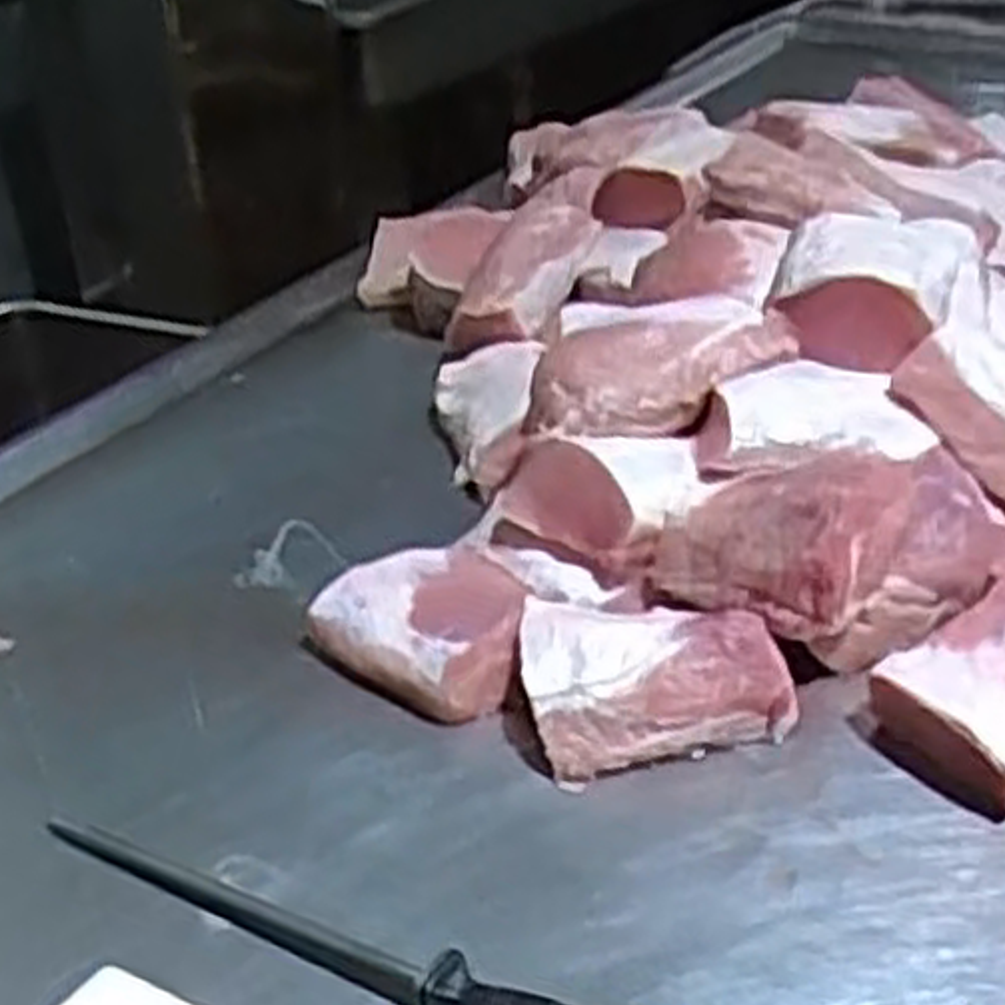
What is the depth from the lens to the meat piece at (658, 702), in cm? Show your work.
Edges: (522, 687), (795, 687)
True size across the line of sight ≈ 17.5 cm
Apparent size = 795 − 522 = 273 px
Focal length ≈ 1490 px
Depth = focal length × true size / apparent size = 1490 × 17.5 / 273 = 95.5 cm
